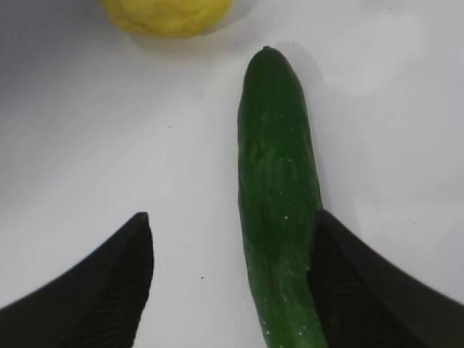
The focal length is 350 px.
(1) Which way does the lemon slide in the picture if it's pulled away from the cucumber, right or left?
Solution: left
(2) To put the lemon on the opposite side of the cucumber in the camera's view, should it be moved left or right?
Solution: right
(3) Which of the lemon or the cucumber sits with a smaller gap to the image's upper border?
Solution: the lemon
